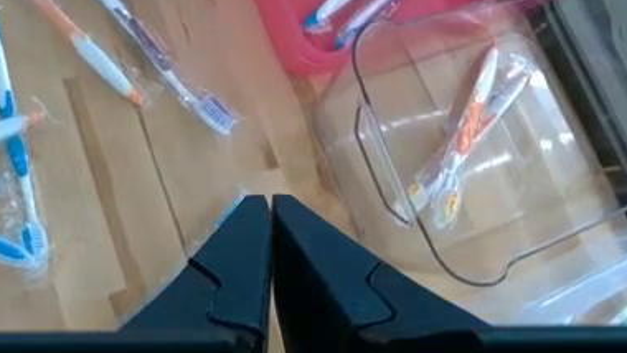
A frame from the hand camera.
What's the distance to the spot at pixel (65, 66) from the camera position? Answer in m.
0.363
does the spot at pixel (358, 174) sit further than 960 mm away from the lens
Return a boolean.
false
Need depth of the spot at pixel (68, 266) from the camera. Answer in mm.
342
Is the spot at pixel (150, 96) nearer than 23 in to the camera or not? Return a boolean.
true
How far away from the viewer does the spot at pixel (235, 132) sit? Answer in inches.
15.7
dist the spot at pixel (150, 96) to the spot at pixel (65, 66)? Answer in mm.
65
